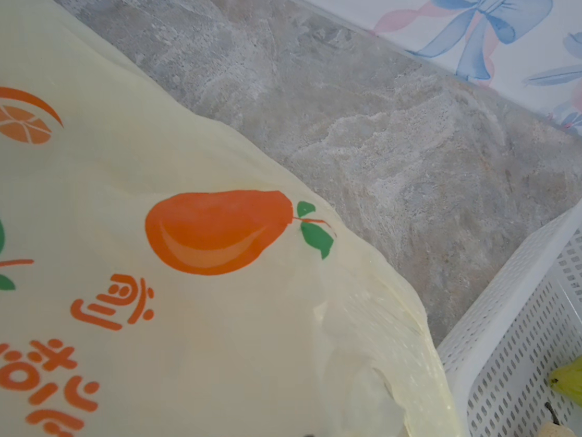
Point (377,173) is at a depth of 13.9 in.
Point (318,119) is at a depth of 13.6 in.
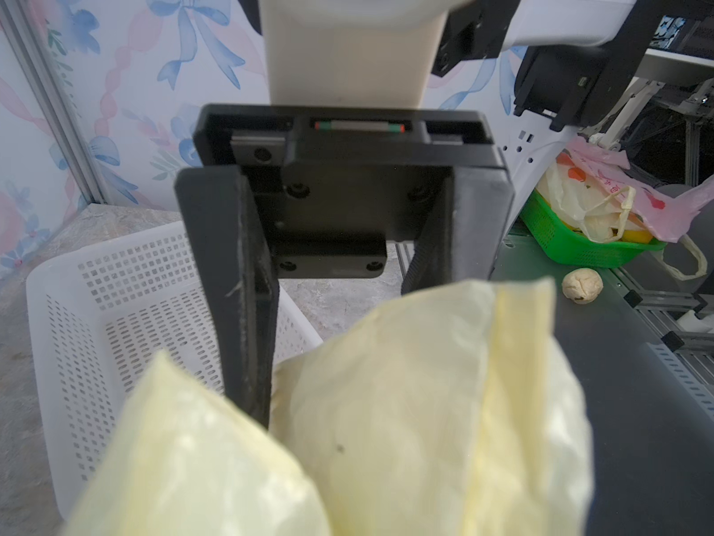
Point (4,234) is at a depth of 18.7 in.
Point (653,420) is at a depth of 19.2 in.
